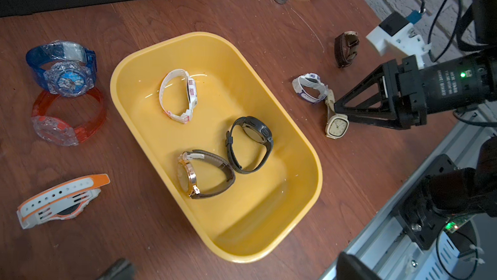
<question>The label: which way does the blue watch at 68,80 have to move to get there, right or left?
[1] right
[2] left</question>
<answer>[1] right</answer>
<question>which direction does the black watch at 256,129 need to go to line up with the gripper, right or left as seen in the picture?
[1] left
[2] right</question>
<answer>[1] left</answer>
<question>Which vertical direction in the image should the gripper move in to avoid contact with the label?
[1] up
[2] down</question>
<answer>[2] down</answer>
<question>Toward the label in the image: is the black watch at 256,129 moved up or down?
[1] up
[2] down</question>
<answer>[1] up</answer>
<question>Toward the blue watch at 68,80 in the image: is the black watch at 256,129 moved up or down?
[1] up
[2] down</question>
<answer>[1] up</answer>
